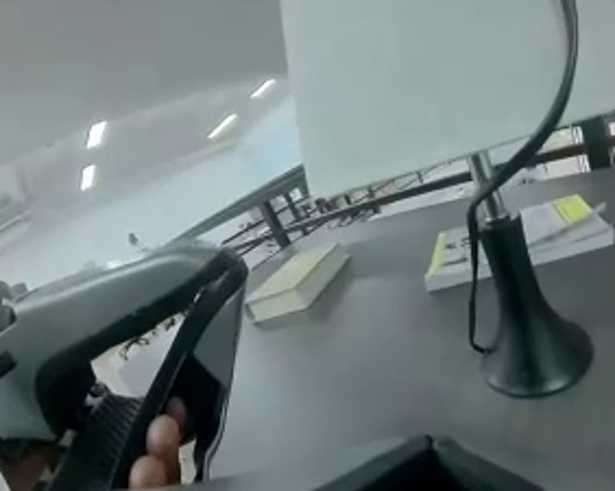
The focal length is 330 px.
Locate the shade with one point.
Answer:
(432, 3)

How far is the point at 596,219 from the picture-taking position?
0.313 meters

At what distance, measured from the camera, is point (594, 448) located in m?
0.130

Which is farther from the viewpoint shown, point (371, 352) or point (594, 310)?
point (371, 352)

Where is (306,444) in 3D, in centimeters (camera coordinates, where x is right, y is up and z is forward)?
(-1.2, -19.1, 30.1)

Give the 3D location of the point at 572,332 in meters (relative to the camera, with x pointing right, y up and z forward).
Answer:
(0.207, -0.072, 0.199)

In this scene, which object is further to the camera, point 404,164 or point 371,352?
point 371,352

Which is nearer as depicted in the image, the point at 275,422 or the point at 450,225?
the point at 275,422

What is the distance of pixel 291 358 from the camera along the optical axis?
1.550 feet

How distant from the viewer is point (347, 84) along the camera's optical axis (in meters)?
0.157

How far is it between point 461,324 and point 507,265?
15.7 centimetres

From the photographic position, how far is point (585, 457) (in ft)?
0.428

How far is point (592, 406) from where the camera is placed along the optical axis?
6.07 inches

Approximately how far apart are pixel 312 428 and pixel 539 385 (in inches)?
8.82

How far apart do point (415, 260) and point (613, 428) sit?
1.438 ft

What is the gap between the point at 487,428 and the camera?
0.652 feet

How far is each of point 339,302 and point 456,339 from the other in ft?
0.889

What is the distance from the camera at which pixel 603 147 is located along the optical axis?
1.900ft
